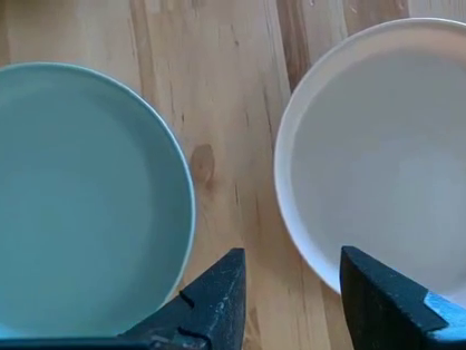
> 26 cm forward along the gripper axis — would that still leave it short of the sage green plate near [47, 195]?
no
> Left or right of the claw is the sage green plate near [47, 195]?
left
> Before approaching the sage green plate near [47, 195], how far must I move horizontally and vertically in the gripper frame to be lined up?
left: 15.1 cm and down: 2.3 cm
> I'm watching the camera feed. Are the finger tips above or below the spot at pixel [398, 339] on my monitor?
above
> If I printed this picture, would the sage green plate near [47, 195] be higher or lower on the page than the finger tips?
higher
